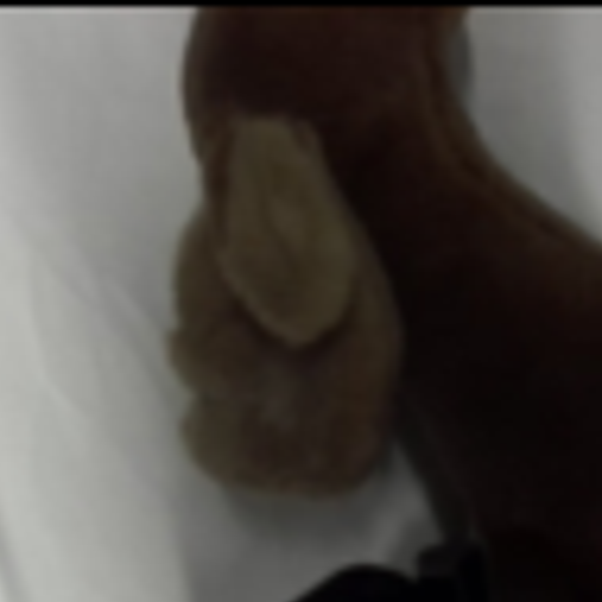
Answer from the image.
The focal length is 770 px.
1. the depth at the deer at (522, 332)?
~12.6 cm.
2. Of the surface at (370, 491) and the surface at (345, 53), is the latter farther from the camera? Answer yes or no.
No.
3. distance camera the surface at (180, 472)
~16.8 cm.
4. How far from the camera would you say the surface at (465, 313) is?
~12.9 cm.
